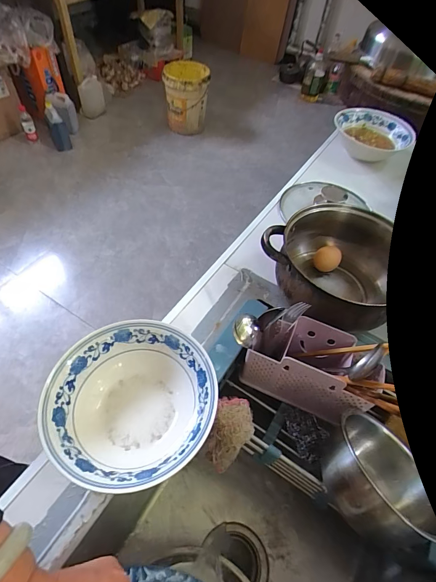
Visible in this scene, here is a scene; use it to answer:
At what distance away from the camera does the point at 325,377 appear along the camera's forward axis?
435mm

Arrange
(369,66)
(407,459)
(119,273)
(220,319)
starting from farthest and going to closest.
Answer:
(119,273)
(369,66)
(220,319)
(407,459)

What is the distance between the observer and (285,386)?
1.659ft

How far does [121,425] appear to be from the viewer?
0.419 metres

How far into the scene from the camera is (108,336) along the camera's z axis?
0.439 m

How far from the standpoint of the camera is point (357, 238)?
24.02 inches

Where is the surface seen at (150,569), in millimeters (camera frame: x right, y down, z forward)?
(-79, 326, 391)

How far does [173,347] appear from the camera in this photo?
0.446 m

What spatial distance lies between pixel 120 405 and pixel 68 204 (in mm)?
1765

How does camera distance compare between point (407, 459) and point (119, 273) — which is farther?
point (119, 273)

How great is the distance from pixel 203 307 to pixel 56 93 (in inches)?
93.11

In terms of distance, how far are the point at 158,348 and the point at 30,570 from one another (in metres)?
0.250

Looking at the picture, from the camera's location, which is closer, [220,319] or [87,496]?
[87,496]

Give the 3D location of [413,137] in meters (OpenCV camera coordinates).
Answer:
(0.488, -0.382, 0.833)

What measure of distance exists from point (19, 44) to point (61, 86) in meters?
0.294

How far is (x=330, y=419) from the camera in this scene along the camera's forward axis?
512 millimetres

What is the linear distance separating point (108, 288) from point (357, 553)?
1345 mm

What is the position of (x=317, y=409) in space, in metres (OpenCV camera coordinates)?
(0.154, 0.184, 0.516)

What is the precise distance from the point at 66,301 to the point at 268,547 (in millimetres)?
1281

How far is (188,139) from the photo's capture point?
2394mm

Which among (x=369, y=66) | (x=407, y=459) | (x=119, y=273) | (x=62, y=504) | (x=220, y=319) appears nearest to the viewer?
(x=62, y=504)

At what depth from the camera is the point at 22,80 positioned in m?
2.109
